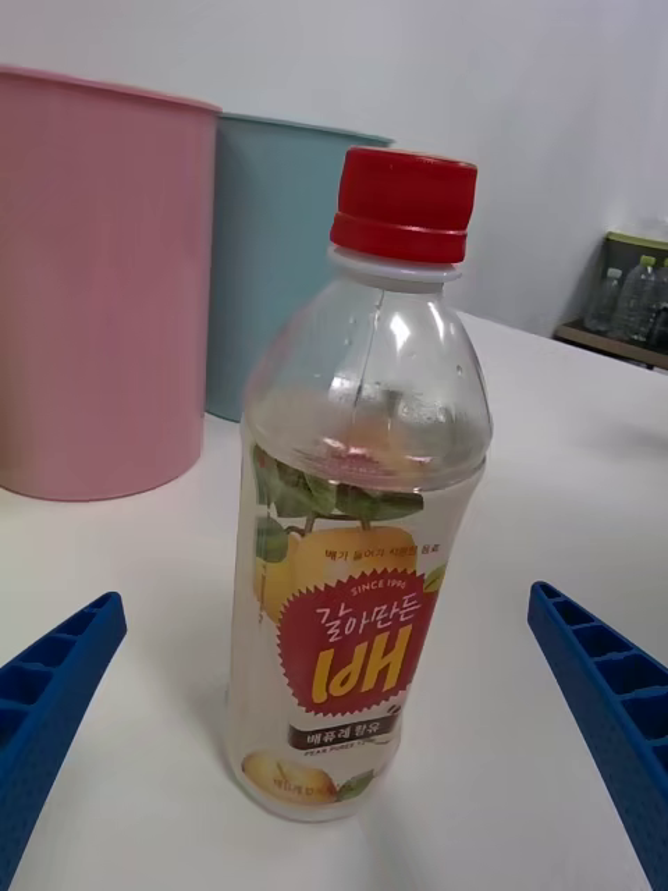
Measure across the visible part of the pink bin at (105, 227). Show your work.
Real size ≈ 21.9 cm
Edge pixels: (109, 85), (109, 497)
Size in pixels = 497 - 85 = 412 px
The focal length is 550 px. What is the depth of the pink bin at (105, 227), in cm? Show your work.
Depth = focal length · real size / size in pixels = 550 · 21.9 / 412 = 29.2 cm
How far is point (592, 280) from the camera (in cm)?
143.1
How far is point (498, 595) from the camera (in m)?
0.306
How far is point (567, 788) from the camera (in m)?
0.209
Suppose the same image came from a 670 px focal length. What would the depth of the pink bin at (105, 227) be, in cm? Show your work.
Depth = focal length · real size / size in pixels = 670 · 21.9 / 412 = 35.6 cm
